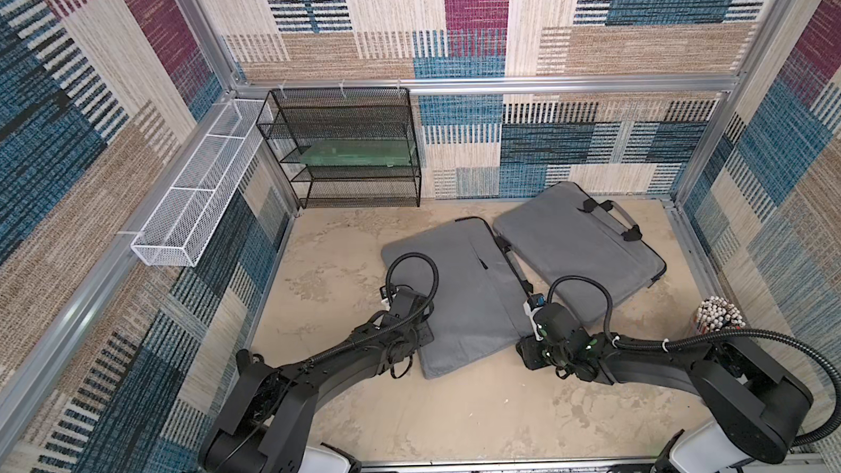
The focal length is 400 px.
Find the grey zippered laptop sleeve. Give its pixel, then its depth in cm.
(481, 308), 96.2 cm
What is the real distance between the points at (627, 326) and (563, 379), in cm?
26.1
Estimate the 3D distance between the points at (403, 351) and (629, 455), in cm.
50.3
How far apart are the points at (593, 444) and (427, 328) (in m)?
0.41
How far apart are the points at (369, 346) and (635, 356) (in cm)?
39.5
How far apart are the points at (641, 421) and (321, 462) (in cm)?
62.2
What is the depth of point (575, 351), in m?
0.72
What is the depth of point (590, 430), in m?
0.82
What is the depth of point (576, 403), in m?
0.86
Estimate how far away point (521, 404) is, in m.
0.86
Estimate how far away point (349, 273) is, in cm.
107.2
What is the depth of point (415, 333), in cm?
80.1
